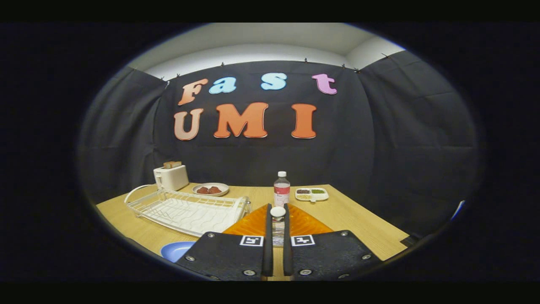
In this photo, of the orange ribbed plate seen at (306, 221) and the divided white tray seen at (311, 194), the more distant one is the divided white tray.
In terms of distance to the camera, between the white toaster seen at (171, 176) and pixel (385, 131) the larger belongs to pixel (385, 131).
From where the picture was taken, pixel (392, 155) is about 0.63 metres away.
The divided white tray seen at (311, 194) and pixel (385, 131) are 0.68 metres apart.
